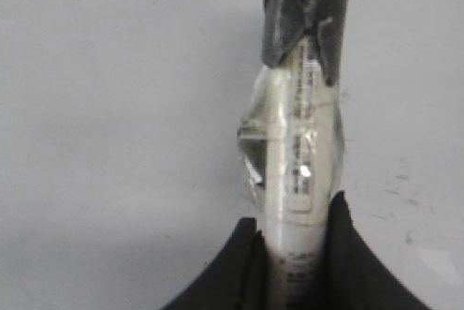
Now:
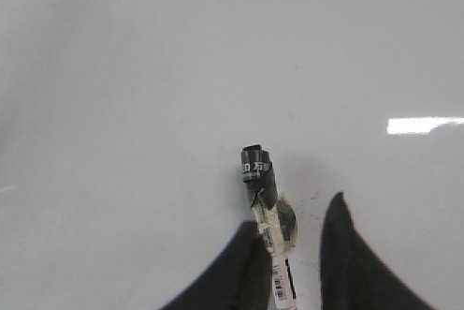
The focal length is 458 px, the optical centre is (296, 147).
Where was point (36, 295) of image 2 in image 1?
out of view
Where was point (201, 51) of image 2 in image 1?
out of view
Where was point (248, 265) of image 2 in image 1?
on the gripper
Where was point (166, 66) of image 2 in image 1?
out of view
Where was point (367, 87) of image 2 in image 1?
out of view
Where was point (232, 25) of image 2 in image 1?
out of view
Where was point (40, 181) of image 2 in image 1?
out of view
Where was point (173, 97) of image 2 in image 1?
out of view
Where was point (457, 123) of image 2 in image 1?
out of view
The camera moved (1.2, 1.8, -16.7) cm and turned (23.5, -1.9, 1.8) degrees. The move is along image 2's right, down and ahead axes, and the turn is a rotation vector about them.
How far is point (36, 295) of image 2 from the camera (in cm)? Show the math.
In image 1: out of view, so can't triangulate
Depth ≈ 35.2 cm
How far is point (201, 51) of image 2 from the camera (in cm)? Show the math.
In image 1: out of view, so can't triangulate
Depth ≈ 33.4 cm
